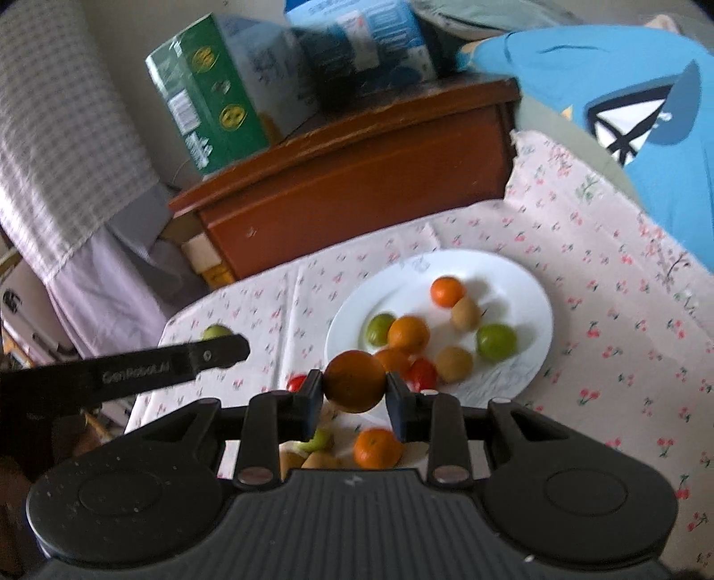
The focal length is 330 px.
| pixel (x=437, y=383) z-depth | 24 cm. |
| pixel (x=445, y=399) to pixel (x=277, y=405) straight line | 5 cm. |
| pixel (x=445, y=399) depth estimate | 9 cm. |
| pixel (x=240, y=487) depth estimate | 5 cm. |
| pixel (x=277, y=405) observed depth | 9 cm. |
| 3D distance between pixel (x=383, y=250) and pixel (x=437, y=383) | 22 cm. |
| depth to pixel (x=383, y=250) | 42 cm. |
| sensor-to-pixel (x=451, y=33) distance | 41 cm. |
